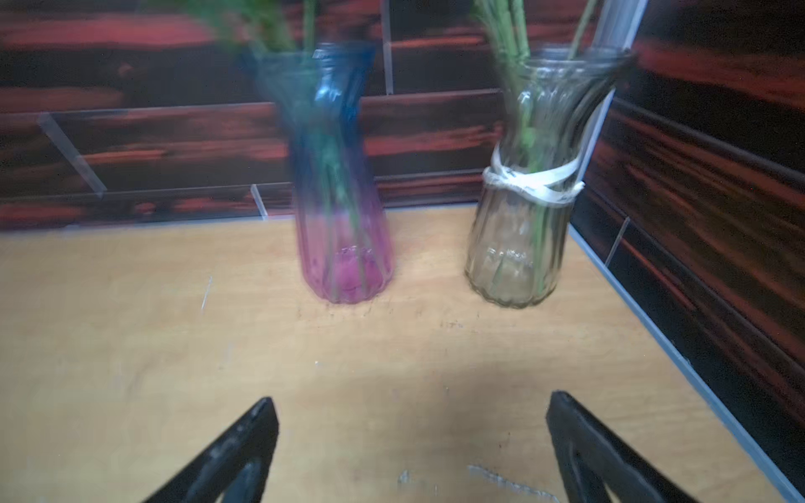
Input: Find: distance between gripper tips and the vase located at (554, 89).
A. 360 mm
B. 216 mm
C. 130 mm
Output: B
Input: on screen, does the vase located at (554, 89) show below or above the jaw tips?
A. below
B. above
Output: B
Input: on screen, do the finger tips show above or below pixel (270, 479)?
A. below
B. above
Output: B
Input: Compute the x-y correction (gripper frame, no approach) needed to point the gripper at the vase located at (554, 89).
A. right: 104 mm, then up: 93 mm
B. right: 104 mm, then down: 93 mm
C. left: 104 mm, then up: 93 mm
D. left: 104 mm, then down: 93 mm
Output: A
